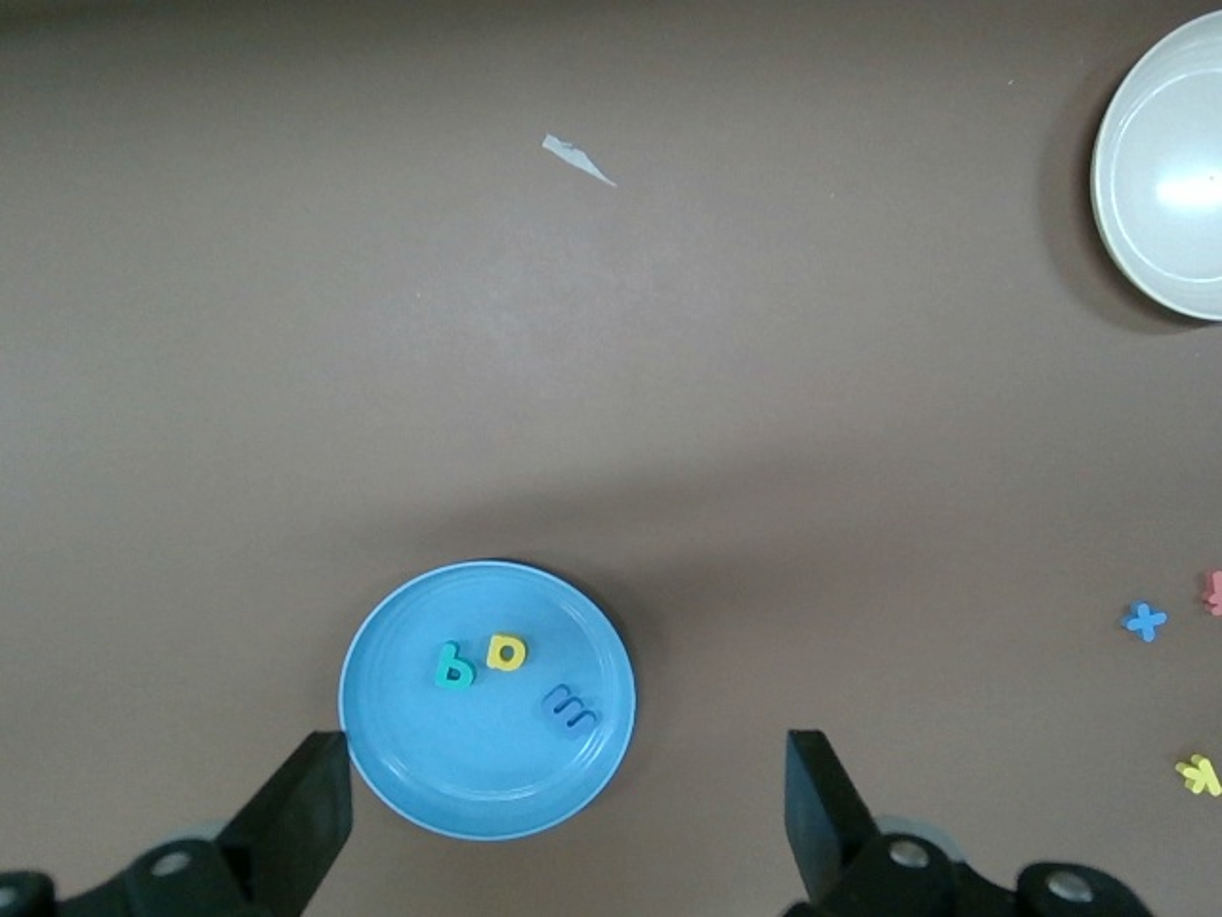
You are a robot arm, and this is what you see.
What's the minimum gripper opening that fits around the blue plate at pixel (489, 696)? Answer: 19.8 centimetres
